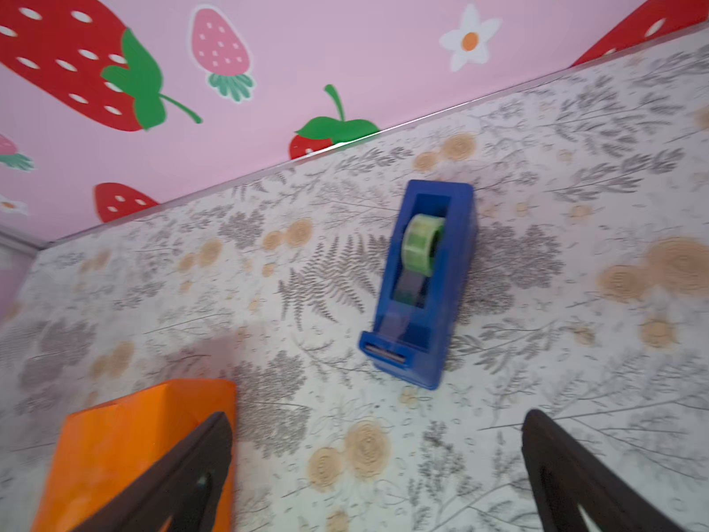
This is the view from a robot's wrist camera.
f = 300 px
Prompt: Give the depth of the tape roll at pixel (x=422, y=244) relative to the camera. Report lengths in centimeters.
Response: 21.7

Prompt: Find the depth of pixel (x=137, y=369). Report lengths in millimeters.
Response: 408

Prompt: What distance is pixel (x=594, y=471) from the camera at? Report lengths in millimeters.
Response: 64

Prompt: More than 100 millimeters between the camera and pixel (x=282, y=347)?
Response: Yes.

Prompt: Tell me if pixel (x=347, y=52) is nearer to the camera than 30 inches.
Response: Yes.

